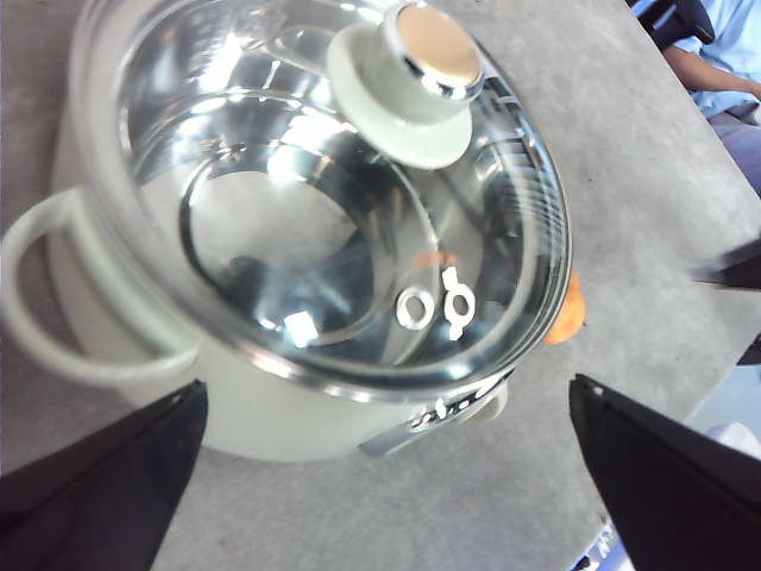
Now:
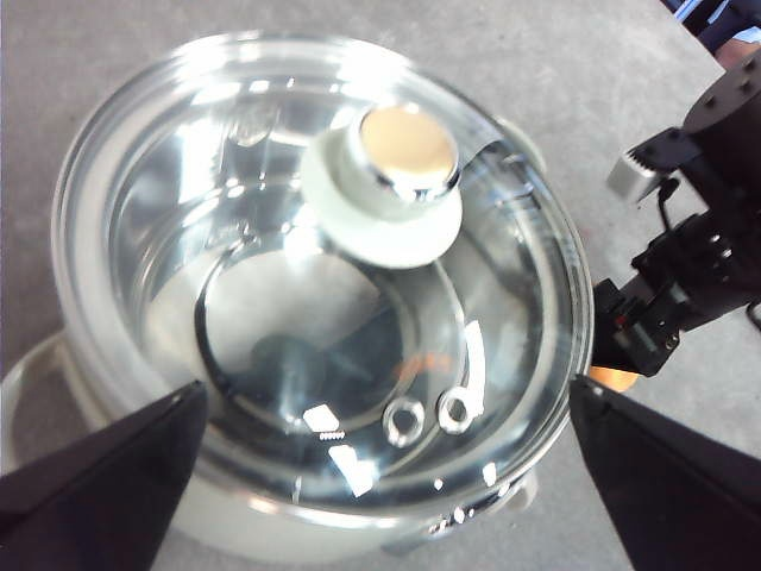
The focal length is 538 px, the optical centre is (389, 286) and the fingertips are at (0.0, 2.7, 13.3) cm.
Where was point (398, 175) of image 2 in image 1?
[428, 68]
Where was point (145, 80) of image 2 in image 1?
out of view
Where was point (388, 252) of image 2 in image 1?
[404, 148]
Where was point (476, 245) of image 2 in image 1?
[452, 187]
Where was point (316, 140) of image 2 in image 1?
[343, 35]
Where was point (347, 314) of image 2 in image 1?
[324, 237]
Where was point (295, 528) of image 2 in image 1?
[299, 400]
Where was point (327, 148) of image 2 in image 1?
[354, 43]
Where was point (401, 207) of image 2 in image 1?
[424, 104]
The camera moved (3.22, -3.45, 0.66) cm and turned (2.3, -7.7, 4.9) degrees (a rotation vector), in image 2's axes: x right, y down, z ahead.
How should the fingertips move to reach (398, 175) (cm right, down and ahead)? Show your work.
Match in image 1: (428, 68)
Lens distortion: small
Without the rotation = (428, 68) rotated by (-2.3, 7.7, -4.9) degrees = (483, 84)
Shift in y = 84 − 175 = -91 px
Pixels from centre = 84 − 286 = -202 px
Depth = (focal length × move down − pixels from centre × move ahead) / shift = (538 × (-3.45) − (-202) × 0.66) / (-91) = (-1856.1 − (-133.32)) / (-91) = -1722.78 / (-91) = 18.9 cm
Right of the camera = (x − centre x) × depth / focal length = (398 − 389) × 18.9 / 538 = 0.3 cm
Down from the camera = (y − centre y) × depth / focal length = (175 − 286) × 18.9 / 538 = -3.9 cm
Offset = (right, down, depth) − fingertips = (0.3, -3.9, 18.9) − (0.0, 2.7, 13.3) = (0.3, -6.6, 5.6) cm
Between the fingers? no
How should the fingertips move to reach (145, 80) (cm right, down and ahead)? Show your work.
Match in image 1: out of view, so can't triangulate
Depth by eye ≈ 24.1 cm
Right of the camera ≈ -10.8 cm
Down from the camera ≈ -9.1 cm
Offset = (right, down, depth) − fingertips = (-10.8, -9.1, 24.1) − (0.0, 2.7, 13.3) = (-10.8, -11.8, 10.8) cm
Between the fingers? no
